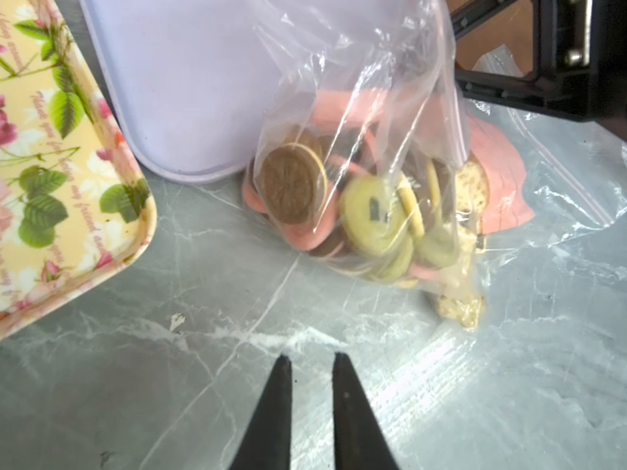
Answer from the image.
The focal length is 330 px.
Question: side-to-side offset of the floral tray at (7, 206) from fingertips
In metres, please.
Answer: left by 0.139 m

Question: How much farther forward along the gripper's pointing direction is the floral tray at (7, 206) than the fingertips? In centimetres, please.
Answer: 6.6 cm

